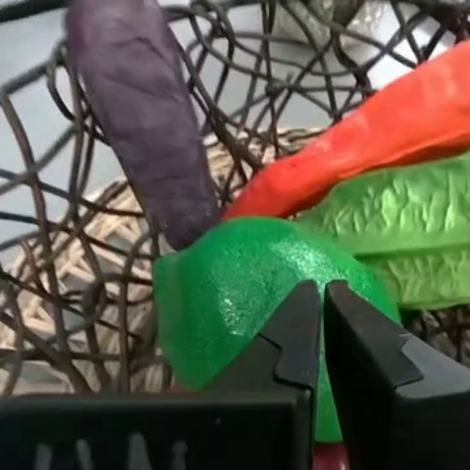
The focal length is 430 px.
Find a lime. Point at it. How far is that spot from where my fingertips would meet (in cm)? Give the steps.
Where the fingertips would meet: at (328, 304), depth ≈ 10.9 cm
Lime: at (244, 303), depth ≈ 12.4 cm
Ahead = object depth - fingertip depth = 12.4 - 10.9 = 1.5 cm
Right of the fingertips ≈ -2.3 cm
Down from the fingertips ≈ 0.2 cm
Straight-line distance = √(ahead² + right² + down²) = √(1.5² + (-2.3)² + 0.2²) = 2.8 cm
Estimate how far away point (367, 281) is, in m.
0.137
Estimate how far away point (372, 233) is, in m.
0.152
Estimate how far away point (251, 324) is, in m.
0.122
